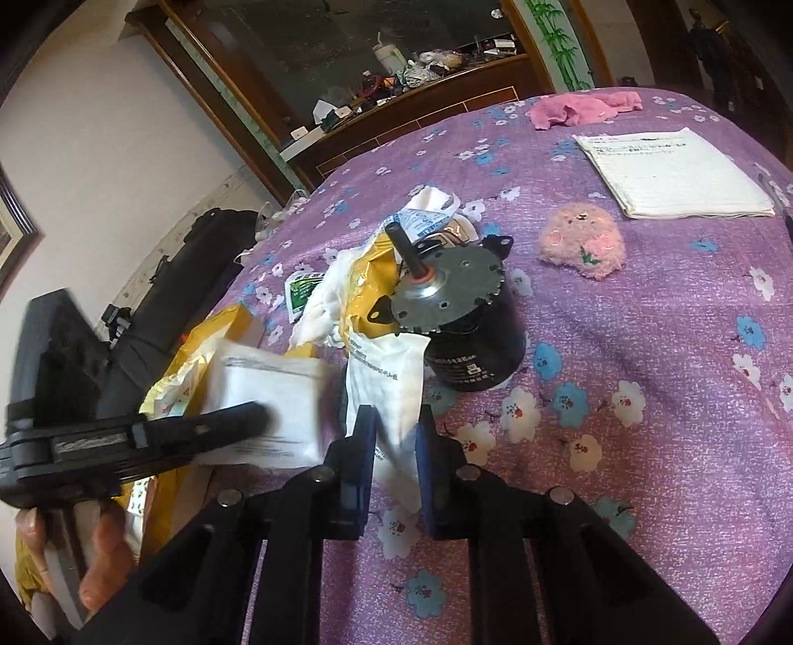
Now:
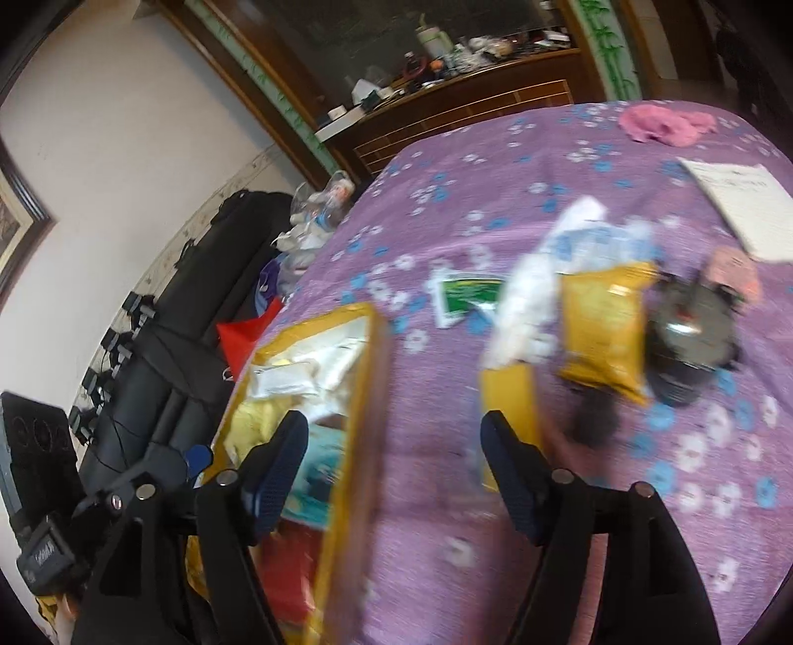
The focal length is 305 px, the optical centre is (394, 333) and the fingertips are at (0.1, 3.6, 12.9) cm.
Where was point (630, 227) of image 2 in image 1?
[463, 208]
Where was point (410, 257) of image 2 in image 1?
[281, 265]
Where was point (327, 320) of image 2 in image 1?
[216, 322]
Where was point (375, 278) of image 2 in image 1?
[260, 285]
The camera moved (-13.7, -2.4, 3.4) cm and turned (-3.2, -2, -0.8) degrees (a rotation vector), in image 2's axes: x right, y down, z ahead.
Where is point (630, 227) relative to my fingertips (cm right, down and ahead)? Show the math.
Match in image 1: (463, 208)
Lens distortion: too large to triangulate
Estimated depth ≈ 19.5 cm
Right of the camera ≈ 20.7 cm
Down from the camera ≈ -9.3 cm
From the fingertips = (right, down, depth) - fingertips = (20.7, -9.3, 19.5) - (0.1, 3.6, 12.9) = (20.6, -12.9, 6.6) cm
If I closed now, would that point be between the fingertips? no
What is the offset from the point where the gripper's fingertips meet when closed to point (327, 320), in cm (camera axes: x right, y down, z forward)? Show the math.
Match in image 1: (216, 322)
Lens distortion: too large to triangulate
Estimated depth ≈ 30.2 cm
Right of the camera ≈ -6.8 cm
Down from the camera ≈ -1.3 cm
From the fingertips = (right, down, depth) - fingertips = (-6.8, -1.3, 30.2) - (0.1, 3.6, 12.9) = (-6.9, -4.9, 17.3) cm
If I closed now, would that point be between the fingertips? no
